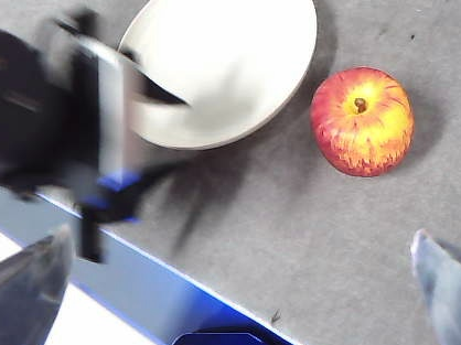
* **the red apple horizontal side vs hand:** right
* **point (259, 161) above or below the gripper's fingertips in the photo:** above
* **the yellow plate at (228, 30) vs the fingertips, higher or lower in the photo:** higher
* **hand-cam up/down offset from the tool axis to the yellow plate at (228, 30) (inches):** 0.2 up
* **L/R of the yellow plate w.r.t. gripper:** left
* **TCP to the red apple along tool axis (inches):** 7.6
